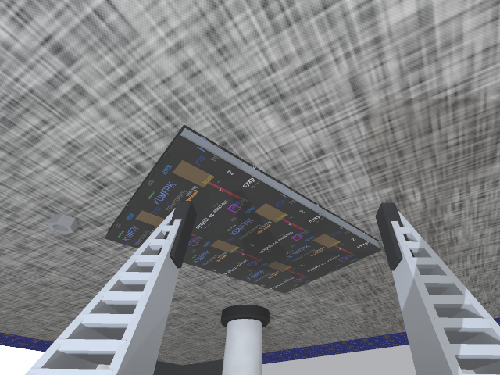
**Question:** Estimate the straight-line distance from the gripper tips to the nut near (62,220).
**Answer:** 24 cm

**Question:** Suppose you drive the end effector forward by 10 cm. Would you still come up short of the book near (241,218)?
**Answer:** no

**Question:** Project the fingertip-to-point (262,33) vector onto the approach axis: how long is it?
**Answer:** 7 cm

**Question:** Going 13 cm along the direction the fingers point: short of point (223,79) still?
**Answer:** no

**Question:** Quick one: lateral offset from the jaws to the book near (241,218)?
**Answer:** 4 cm to the left

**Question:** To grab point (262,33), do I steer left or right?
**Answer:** left

